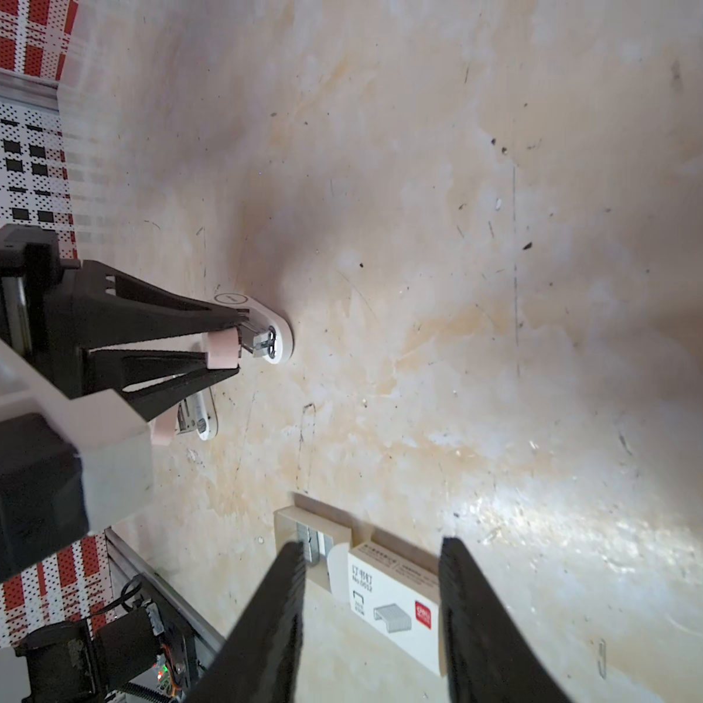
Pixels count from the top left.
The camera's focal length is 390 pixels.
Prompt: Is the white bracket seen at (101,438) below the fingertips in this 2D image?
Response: No.

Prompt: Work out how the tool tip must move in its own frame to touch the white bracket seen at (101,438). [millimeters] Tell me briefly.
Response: The fingertips need to go 73 mm to the left, 16 mm up and 26 mm forward.

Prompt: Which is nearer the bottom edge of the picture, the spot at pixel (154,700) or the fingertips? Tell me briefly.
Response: The spot at pixel (154,700) is nearer the bottom of the picture than the fingertips.

